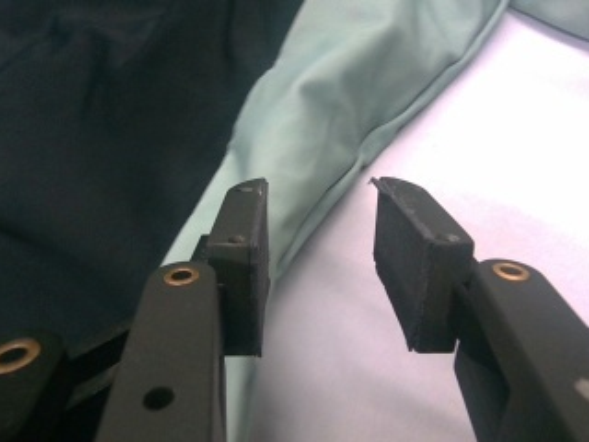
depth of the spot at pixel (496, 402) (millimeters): 62
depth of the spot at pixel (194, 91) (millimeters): 165
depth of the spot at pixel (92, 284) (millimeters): 151
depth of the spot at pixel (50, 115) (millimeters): 181
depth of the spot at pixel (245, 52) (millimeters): 165
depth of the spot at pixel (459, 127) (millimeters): 149
